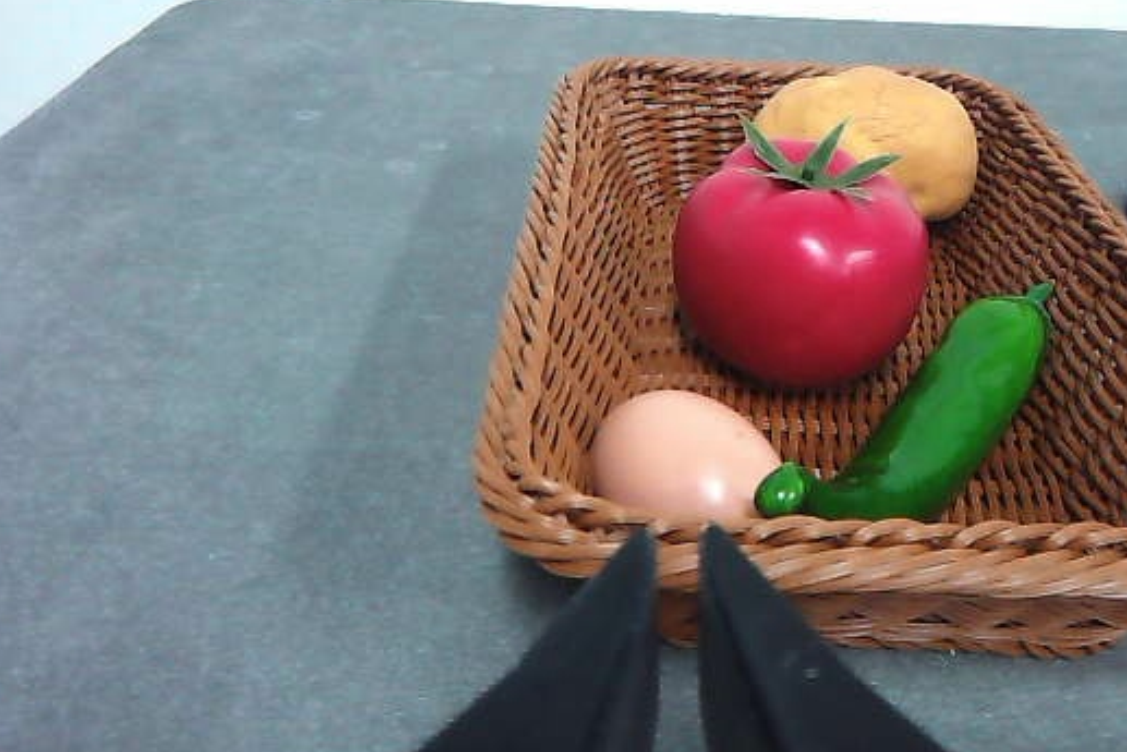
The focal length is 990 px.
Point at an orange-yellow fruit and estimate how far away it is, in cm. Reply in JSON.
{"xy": [886, 131], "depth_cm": 37.8}
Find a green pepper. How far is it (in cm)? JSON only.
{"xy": [929, 419], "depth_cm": 27.8}
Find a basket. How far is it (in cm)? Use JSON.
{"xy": [556, 277], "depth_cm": 28.5}
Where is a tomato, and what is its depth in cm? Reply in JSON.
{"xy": [798, 262], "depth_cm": 29.0}
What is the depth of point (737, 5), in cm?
72.3
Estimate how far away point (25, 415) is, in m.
0.315
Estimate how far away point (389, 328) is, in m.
0.365
